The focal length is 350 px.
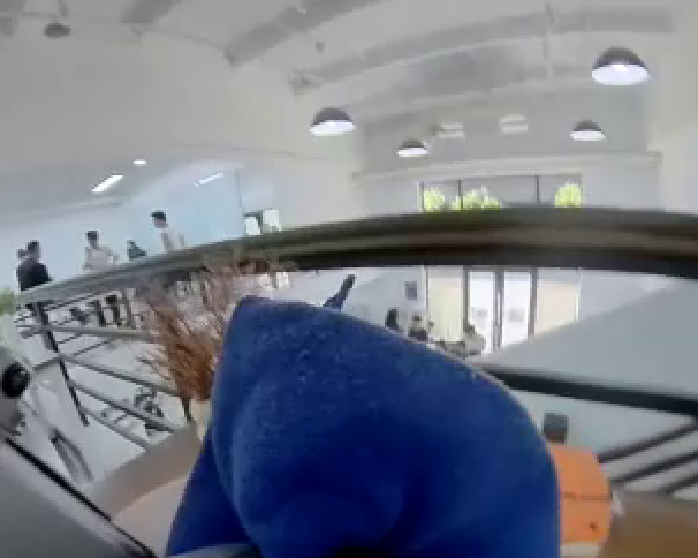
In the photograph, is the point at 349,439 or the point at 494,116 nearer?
the point at 349,439

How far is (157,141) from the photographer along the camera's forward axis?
4075 mm

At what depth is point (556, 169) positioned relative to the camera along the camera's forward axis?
640.9 centimetres

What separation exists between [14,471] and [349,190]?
8.162m

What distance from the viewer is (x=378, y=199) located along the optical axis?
8563mm

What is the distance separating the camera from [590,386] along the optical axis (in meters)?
0.434

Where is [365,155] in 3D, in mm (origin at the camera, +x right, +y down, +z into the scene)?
(394, -2818, 8153)

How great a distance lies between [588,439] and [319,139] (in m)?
6.460

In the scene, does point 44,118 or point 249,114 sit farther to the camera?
point 249,114

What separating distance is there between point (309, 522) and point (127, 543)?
0.063m

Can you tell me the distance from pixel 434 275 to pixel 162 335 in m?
8.362

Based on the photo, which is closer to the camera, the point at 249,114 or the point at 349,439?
the point at 349,439

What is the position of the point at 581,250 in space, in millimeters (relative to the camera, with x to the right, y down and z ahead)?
(285, -47, 409)

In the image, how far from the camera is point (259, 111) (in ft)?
17.794

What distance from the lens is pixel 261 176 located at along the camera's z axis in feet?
20.852

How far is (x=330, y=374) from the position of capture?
0.095 metres

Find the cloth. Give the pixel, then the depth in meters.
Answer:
(367, 446), 0.086 meters

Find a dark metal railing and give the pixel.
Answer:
[669,250]

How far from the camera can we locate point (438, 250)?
19.60 inches
